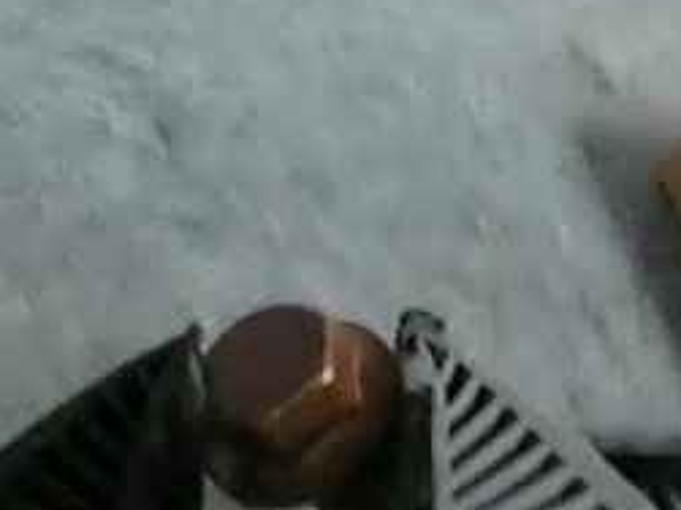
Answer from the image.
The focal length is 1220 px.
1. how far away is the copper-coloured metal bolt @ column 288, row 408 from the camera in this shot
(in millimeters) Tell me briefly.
About 121 millimetres.
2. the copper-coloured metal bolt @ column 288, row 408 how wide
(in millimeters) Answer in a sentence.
I'd put it at 19 millimetres.
